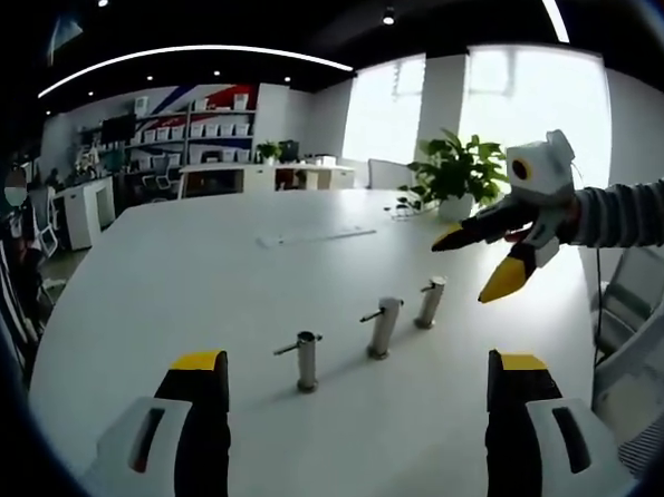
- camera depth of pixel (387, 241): 552 millimeters
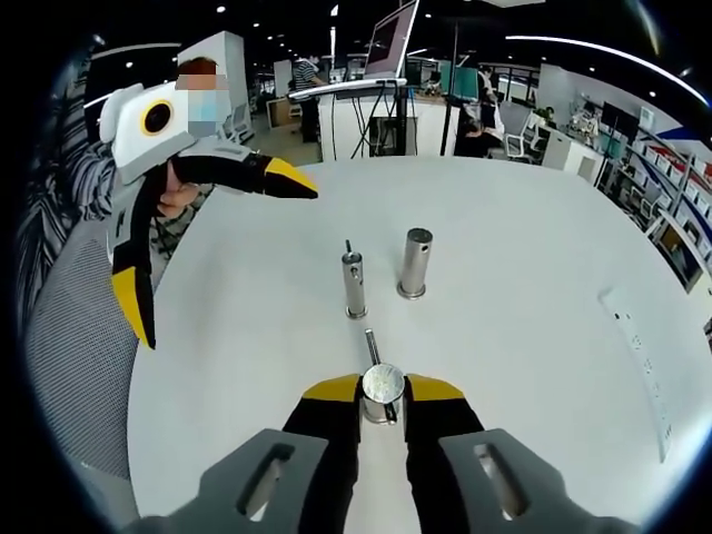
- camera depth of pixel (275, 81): 3208 millimeters
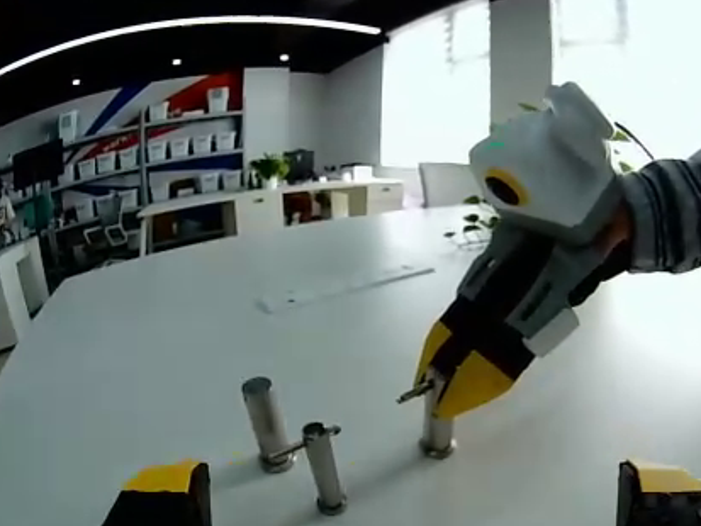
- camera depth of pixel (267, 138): 5195 millimeters
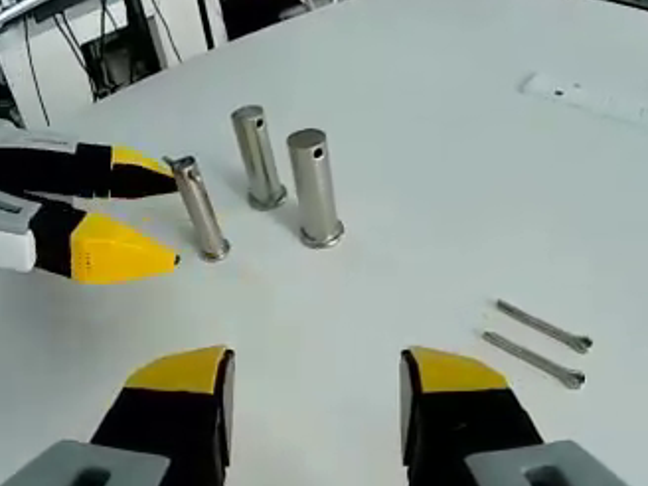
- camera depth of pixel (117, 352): 193 millimeters
